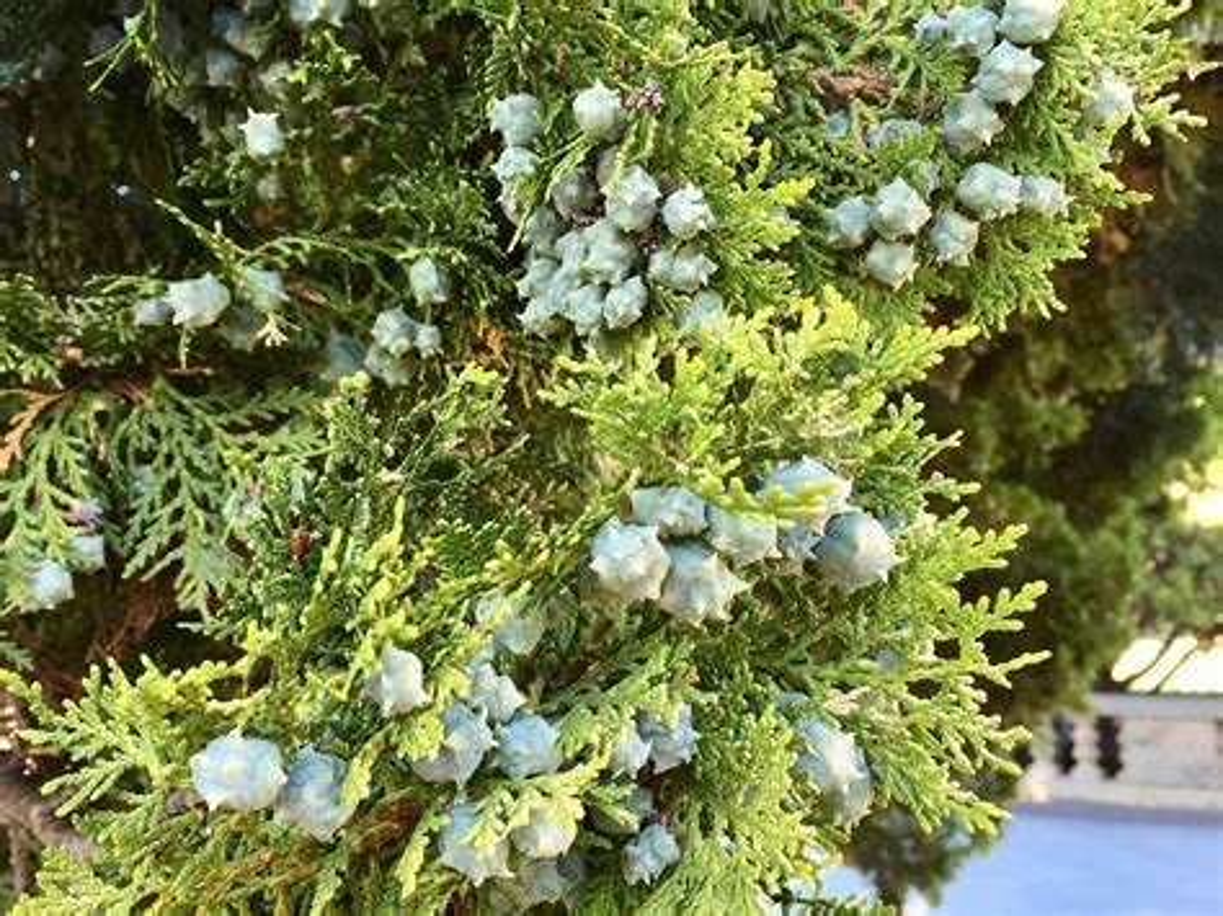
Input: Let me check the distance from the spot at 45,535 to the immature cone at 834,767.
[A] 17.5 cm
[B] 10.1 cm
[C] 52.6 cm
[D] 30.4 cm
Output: A
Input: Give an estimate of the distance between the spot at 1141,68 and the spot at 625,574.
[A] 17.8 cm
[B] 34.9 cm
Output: A
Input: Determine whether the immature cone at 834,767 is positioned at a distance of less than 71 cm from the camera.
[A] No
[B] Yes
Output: B
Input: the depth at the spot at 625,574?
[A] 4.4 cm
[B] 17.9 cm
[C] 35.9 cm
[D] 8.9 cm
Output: C
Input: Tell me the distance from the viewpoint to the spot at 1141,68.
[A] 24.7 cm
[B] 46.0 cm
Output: B
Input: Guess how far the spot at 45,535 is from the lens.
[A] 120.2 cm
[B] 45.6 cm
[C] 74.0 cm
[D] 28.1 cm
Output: B
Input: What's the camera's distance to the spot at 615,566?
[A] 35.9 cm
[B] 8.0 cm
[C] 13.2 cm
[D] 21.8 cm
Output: A
